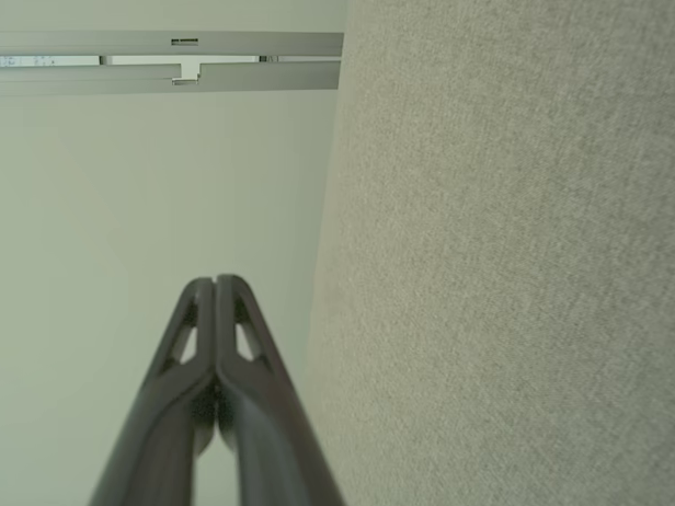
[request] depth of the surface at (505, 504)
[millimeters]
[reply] 247 millimeters.
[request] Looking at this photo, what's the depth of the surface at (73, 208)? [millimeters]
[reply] 756 millimeters.
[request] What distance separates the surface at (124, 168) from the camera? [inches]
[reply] 29.5 inches.
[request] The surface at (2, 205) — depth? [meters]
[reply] 0.719 meters.
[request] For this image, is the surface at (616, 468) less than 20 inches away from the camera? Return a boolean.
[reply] True
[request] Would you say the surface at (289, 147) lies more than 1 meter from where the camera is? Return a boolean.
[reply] False
